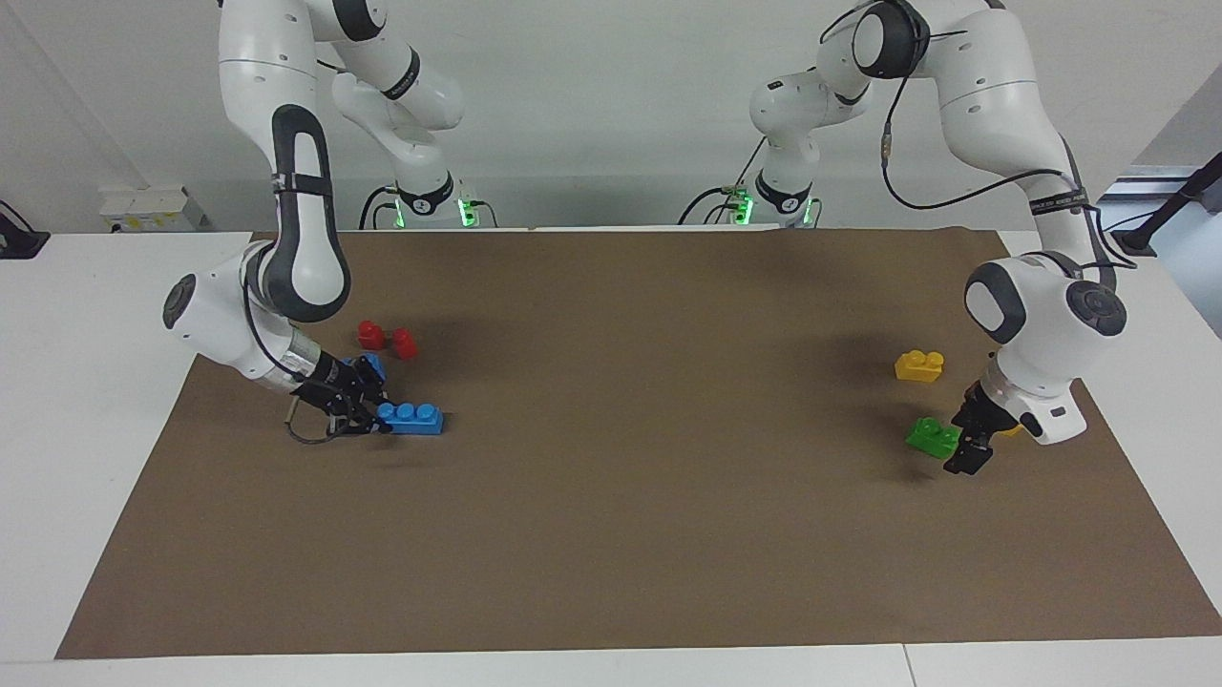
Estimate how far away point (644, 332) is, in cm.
109.5
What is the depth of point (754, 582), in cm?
83.8
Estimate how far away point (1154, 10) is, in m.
1.539
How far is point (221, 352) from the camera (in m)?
0.720
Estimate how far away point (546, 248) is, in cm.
121.0
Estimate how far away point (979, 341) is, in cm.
109.5
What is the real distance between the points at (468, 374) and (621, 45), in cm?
103.8
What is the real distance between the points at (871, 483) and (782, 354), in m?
0.267
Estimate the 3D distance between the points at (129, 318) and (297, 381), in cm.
56.3
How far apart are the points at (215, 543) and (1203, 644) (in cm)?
140.2
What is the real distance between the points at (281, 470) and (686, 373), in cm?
68.1
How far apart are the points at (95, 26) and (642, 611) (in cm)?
186.3
